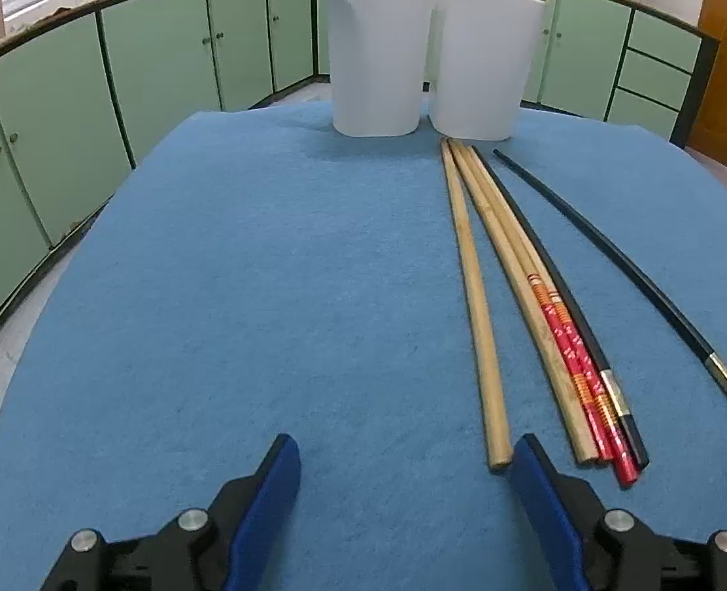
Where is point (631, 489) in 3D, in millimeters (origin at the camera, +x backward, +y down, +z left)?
(-101, 64, -90)

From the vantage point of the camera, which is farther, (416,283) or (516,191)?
(516,191)

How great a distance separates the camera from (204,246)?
0.202 m

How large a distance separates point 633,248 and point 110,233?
1.057 ft

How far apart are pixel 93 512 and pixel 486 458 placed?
14.0 cm

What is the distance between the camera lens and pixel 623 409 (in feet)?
0.389

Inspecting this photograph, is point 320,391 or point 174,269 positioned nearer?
point 320,391

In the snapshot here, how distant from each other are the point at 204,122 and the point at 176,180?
0.125 meters

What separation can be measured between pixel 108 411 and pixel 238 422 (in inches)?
2.37

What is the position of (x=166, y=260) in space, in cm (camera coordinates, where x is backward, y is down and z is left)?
(-19.6, -2.1, 10.5)

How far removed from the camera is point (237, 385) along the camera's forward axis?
140mm

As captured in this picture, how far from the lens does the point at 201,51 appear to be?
4.370ft

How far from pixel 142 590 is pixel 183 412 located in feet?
0.261

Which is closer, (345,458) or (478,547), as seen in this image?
(478,547)

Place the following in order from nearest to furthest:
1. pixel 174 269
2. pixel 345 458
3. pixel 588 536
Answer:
1. pixel 588 536
2. pixel 345 458
3. pixel 174 269

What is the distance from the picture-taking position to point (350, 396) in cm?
13.6

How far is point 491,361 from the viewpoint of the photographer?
138 mm

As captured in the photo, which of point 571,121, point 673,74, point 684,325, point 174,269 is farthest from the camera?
point 673,74

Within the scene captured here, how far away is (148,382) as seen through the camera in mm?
142

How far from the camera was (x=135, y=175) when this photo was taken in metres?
0.281

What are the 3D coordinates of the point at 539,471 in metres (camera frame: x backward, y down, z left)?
(-0.086, 0.043, -0.043)

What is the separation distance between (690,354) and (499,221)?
0.119 metres

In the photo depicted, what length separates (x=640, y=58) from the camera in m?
1.368
